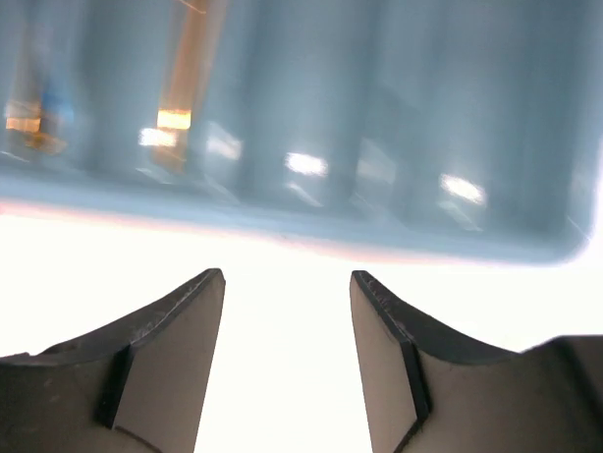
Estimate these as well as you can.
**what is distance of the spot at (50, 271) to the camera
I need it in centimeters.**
34.7 cm

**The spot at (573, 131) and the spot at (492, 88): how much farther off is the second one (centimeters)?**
4.6 cm

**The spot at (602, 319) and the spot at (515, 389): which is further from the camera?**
The spot at (602, 319)

